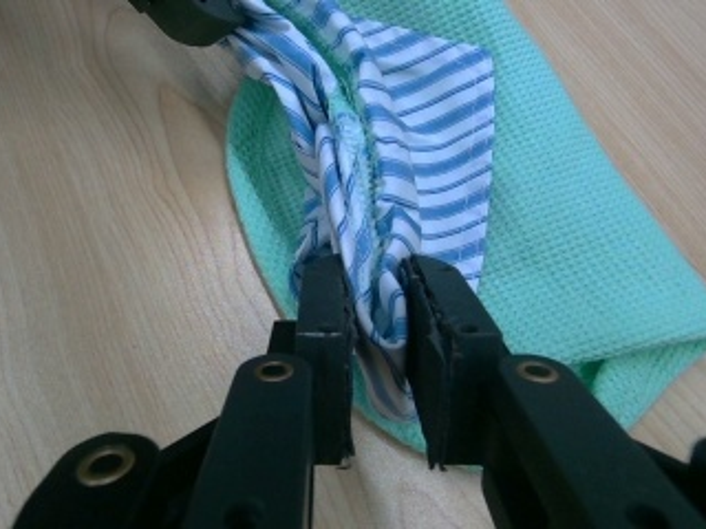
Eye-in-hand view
1. Tell me the distance from the camera to the spot at x=530, y=170.
approximately 6.1 in
2. Say whether the spot at x=87, y=199 is located less than 3.4 in from the camera that shot this. Write 1 for yes and 0 for no.
0
3. Is the camera more than 3.7 in away from the green cloth at x=574, y=221? Write 1 for yes and 0 for no.
1
4. checking depth order, the spot at x=506, y=426 or the spot at x=20, y=375 nearer the camera?
the spot at x=506, y=426
5. distance from camera to the spot at x=413, y=455?
approximately 5.2 in
6. How distant is the spot at x=506, y=426 from the green cloth at x=574, y=221?
approximately 4.1 in
7. The spot at x=20, y=375 is how far from the spot at x=413, y=455?
approximately 4.2 in
8. Quick one: depth of the spot at x=546, y=289?
approximately 5.7 in
